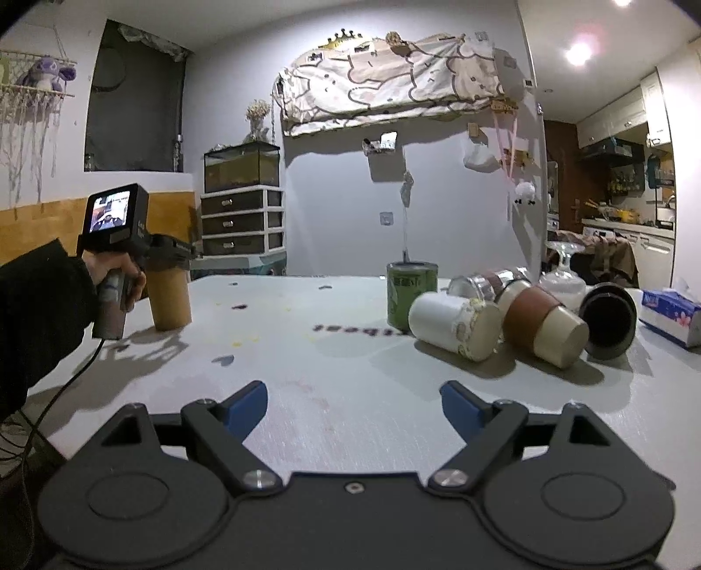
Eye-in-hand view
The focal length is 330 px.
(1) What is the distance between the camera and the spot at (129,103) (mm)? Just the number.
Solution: 1043
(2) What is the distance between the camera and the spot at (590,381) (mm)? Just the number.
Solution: 264
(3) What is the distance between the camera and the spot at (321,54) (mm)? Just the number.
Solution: 1155
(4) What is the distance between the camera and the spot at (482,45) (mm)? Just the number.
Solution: 952
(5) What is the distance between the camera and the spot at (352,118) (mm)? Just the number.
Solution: 1191
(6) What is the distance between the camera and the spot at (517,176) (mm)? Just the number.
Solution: 1108
